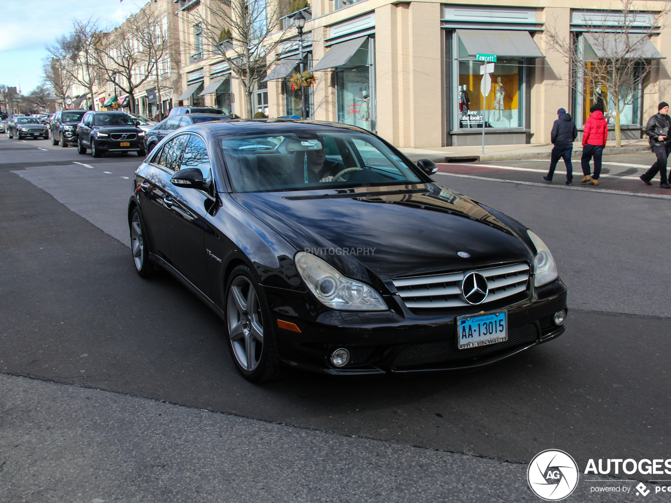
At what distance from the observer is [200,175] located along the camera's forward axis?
4.28 m

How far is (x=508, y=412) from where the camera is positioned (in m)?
3.25

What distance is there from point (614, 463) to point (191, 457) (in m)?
1.96

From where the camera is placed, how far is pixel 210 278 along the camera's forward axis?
417cm

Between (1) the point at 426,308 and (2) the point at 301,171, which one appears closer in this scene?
(1) the point at 426,308

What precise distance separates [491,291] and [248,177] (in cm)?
194

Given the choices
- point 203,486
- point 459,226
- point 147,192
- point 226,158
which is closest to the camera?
point 203,486

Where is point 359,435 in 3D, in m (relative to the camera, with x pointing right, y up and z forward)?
(0.12, -0.92, 3.05)

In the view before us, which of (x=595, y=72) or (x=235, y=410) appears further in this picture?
(x=595, y=72)

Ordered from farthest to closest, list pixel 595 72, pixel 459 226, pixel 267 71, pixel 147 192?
1. pixel 267 71
2. pixel 595 72
3. pixel 147 192
4. pixel 459 226

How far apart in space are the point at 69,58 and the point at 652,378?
258ft

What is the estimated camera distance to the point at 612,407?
3.31 metres

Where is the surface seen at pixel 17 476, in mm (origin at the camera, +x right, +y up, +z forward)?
(-1419, -1007, 2737)

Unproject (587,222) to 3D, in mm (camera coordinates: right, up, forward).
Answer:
(3792, 443, 9145)

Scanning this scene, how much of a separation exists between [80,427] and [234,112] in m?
36.4

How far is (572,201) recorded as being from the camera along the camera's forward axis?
11.2m

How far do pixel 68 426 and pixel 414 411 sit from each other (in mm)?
1820

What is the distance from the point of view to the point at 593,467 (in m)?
2.77

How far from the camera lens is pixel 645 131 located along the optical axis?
12.7 metres

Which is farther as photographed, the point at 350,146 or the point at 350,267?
the point at 350,146

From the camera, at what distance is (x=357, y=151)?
499 centimetres

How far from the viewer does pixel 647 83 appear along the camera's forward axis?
88.7 feet

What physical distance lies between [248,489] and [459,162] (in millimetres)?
18263
